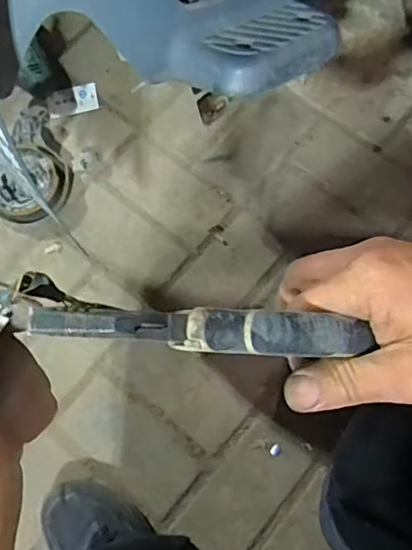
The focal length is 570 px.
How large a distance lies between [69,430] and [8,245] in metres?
0.28

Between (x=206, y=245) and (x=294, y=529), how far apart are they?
1.253 feet

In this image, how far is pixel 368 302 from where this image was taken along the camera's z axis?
247mm

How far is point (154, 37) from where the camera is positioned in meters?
0.50

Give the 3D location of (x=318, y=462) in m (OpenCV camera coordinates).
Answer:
(0.142, 0.236, 0.735)

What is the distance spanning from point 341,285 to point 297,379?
0.05 m

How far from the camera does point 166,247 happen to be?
32.15 inches

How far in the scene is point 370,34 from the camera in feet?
2.44

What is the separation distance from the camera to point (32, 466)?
2.386 feet

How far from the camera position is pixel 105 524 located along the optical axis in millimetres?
653

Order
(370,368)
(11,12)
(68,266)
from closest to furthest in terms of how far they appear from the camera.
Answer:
1. (370,368)
2. (11,12)
3. (68,266)

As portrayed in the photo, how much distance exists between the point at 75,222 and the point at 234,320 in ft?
2.08

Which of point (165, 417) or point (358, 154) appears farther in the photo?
point (358, 154)

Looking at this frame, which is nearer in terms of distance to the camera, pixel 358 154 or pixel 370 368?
pixel 370 368

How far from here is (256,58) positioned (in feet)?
1.64

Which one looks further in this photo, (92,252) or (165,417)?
(92,252)

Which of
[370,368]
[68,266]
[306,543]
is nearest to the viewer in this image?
[370,368]

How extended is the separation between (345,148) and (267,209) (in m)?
0.15

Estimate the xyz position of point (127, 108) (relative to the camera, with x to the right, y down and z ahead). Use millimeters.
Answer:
(-122, -258, 885)

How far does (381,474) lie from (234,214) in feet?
1.39

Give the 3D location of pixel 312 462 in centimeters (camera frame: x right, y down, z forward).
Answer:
(13.4, 23.8, 73.7)

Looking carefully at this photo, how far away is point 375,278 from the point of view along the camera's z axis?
9.64 inches

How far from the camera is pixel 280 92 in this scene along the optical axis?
86.8cm
